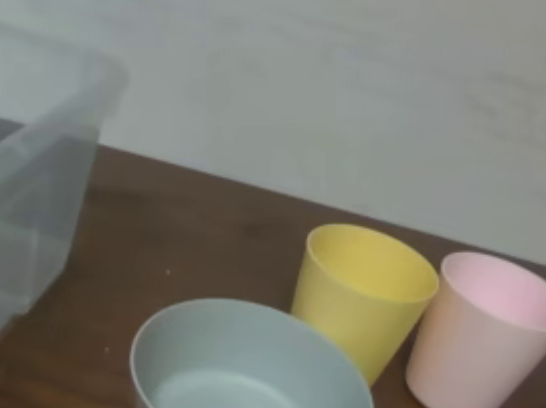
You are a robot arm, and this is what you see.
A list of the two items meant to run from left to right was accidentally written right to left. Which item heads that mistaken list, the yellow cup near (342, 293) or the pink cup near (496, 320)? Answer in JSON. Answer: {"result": "the pink cup"}
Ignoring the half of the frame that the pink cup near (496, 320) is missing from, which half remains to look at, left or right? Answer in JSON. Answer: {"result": "right"}
